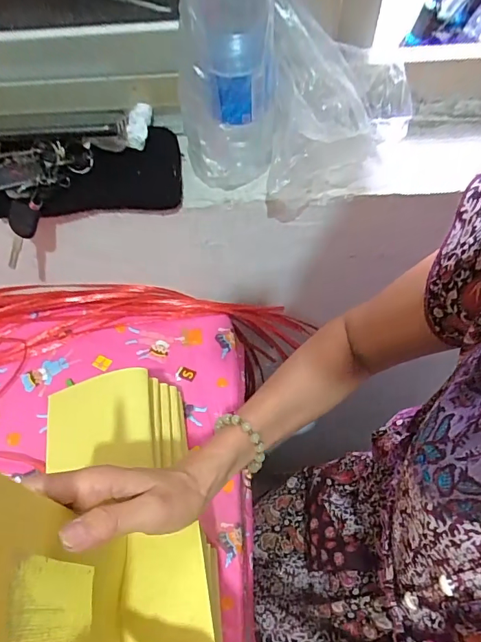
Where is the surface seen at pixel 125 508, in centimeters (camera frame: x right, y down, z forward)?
(-6.9, 11.3, 23.7)

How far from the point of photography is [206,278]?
0.593 meters

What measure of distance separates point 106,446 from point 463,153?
0.487 m

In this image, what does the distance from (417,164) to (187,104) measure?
24.7 cm

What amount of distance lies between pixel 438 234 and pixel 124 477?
1.488ft

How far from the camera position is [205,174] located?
0.512m

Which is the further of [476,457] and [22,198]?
[22,198]

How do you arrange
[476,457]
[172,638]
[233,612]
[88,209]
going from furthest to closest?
1. [88,209]
2. [233,612]
3. [172,638]
4. [476,457]

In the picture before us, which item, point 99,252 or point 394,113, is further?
point 99,252

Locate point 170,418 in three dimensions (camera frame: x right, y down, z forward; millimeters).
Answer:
(-75, 107, 444)

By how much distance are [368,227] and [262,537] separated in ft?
1.332

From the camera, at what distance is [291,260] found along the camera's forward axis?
579mm

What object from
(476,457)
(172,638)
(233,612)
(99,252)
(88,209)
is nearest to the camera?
(476,457)

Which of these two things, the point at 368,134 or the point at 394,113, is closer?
the point at 368,134

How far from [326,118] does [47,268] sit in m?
0.352

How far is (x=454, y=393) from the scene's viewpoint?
0.264 m

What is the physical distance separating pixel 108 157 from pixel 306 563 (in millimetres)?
526

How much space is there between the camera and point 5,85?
51.7 cm

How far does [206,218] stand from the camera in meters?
0.523

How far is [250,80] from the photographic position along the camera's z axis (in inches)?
17.49

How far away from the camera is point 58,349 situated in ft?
1.832

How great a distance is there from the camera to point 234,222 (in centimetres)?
53.0

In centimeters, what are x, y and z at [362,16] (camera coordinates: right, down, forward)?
(11.5, -27.2, 51.5)
